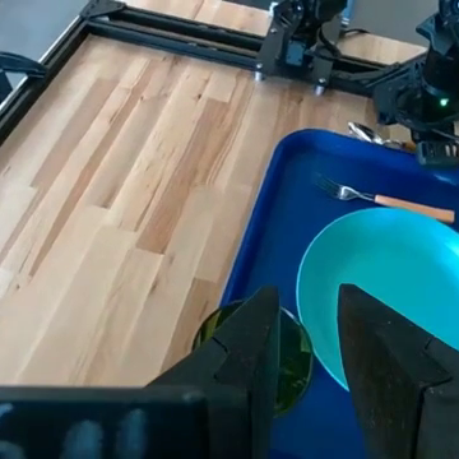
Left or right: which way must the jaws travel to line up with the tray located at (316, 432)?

right

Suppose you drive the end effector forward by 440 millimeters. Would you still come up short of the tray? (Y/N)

N.

